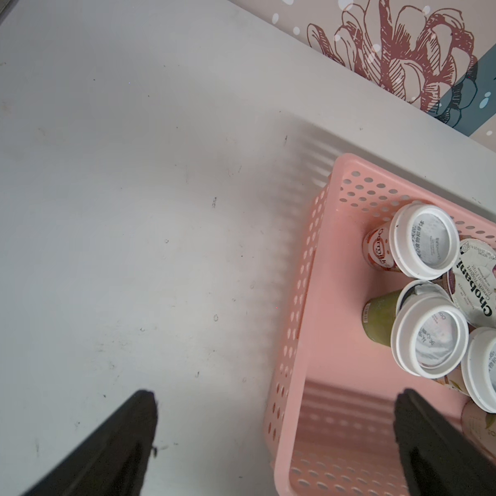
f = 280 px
Q1. How far ahead along the tool axis is the pink basket at [335, 344] from the TCP (m)?
A1. 0.156

Q2. Tell the distance of the fingers tips to the wider Chobani lid at [479, 283]. [m]
A2. 0.309

Q3. Is the pink basket at [335, 344] left or right of the gripper, and by how much (m)?
A3. right: 0.062

